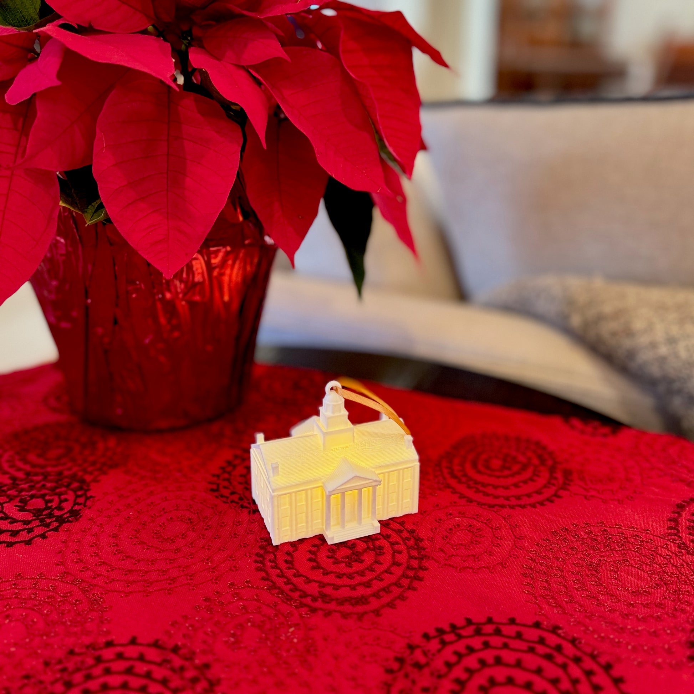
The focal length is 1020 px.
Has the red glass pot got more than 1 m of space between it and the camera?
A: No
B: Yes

A

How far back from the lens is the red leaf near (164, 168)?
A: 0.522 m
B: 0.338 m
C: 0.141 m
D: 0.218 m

A

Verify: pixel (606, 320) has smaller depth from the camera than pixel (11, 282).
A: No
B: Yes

A

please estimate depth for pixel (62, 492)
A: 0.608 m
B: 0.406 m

A

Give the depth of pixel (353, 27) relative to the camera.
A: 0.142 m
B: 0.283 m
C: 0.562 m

C

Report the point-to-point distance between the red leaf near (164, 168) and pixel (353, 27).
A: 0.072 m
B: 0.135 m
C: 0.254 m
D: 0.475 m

B

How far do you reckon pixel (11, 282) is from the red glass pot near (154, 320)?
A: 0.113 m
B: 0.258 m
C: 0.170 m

A

